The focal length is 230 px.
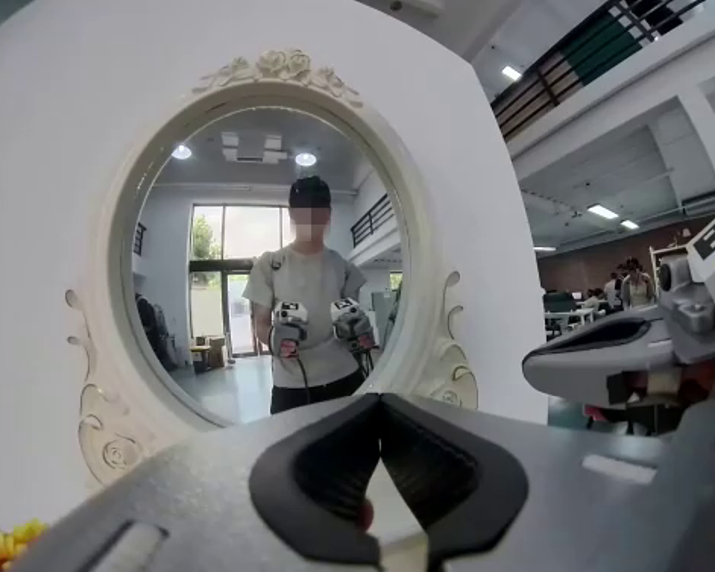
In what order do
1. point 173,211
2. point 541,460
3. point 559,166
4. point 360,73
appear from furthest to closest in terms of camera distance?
point 559,166, point 360,73, point 173,211, point 541,460

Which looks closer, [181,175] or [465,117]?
[181,175]

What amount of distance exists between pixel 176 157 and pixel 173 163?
0.011 meters

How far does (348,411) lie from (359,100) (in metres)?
0.483

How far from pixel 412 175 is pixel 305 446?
41.8 cm

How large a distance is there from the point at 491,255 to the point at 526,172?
2654 millimetres

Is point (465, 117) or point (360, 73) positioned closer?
point (360, 73)

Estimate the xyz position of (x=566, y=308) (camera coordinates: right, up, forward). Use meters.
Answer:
(4.638, -0.525, 3.936)

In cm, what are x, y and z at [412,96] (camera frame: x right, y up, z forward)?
(12.0, 44.3, 43.2)

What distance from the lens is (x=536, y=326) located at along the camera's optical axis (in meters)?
0.504

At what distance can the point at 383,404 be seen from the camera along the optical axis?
0.320 ft

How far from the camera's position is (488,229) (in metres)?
0.461

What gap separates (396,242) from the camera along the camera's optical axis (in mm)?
388

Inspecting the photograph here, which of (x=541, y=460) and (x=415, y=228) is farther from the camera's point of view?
(x=415, y=228)

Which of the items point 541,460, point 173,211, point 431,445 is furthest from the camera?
point 173,211

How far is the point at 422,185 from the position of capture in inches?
15.14

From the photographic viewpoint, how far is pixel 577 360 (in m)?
0.098

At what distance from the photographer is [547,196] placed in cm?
277.3

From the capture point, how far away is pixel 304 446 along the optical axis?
64 mm

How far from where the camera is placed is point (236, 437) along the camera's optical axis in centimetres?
6.8

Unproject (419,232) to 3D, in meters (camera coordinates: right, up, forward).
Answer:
(0.104, 0.090, 0.369)

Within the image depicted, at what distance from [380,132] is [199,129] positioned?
31.7 cm

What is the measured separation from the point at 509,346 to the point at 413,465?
1.585ft
